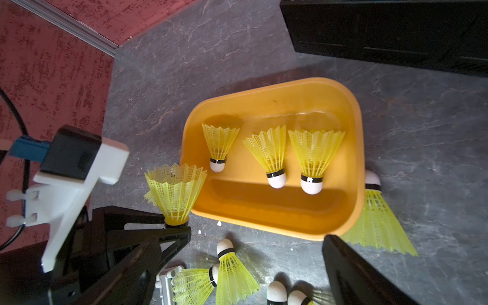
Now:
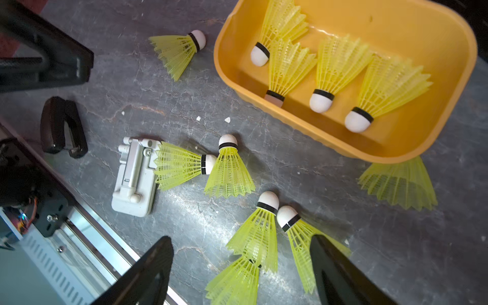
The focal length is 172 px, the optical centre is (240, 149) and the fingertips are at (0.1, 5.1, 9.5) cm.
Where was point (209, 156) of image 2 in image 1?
[214, 268]
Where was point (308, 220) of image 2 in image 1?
[321, 298]
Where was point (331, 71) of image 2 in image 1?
[264, 158]
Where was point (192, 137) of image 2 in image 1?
[201, 250]
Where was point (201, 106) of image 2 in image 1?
[198, 220]
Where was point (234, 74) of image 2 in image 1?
[207, 186]
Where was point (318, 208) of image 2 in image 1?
[324, 280]
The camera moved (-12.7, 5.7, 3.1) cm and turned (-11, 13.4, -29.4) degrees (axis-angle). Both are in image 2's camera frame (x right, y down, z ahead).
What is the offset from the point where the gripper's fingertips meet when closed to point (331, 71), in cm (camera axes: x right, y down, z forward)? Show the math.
Match in image 1: (264, 158)
Lens distortion: small
Without the rotation = (264, 158) rotated by (11, -13.4, 29.4) degrees = (226, 127)
Parallax in x = 226 - 331 = -105 px
Pixels from centre = 226 - 240 = -14 px
Depth = (focal length × move right - pixels from centre × move ahead) / parallax = (172 × (-12.7) - (-14) × 3.1) / (-105) = (-2184.4 - (-43.4)) / (-105) = -2141 / (-105) = 20.4 cm
Right of the camera ≈ 10.8 cm
Down from the camera ≈ -8.7 cm
From the fingertips = (right, down, depth) - fingertips = (10.8, -8.7, 20.4) - (0.1, 5.1, 9.5) = (10.7, -13.8, 10.9) cm
Would closing now pinch that exact spot? no
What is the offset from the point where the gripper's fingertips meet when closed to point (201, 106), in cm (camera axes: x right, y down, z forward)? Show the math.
Match in image 1: (198, 220)
Lens distortion: small
Without the rotation = (198, 220) rotated by (11, -13.4, 29.4) degrees = (133, 149)
Parallax in x = 133 - 201 = -68 px
Pixels from centre = 133 - 240 = -107 px
Depth = (focal length × move right - pixels from centre × move ahead) / parallax = (172 × (-12.7) - (-107) × 3.1) / (-68) = (-2184.4 - (-331.7)) / (-68) = -1852.7 / (-68) = 27.2 cm
Right of the camera ≈ -6.2 cm
Down from the camera ≈ -6.3 cm
From the fingertips = (right, down, depth) - fingertips = (-6.2, -6.3, 27.2) - (0.1, 5.1, 9.5) = (-6.3, -11.4, 17.7) cm
Would closing now pinch that exact spot? no
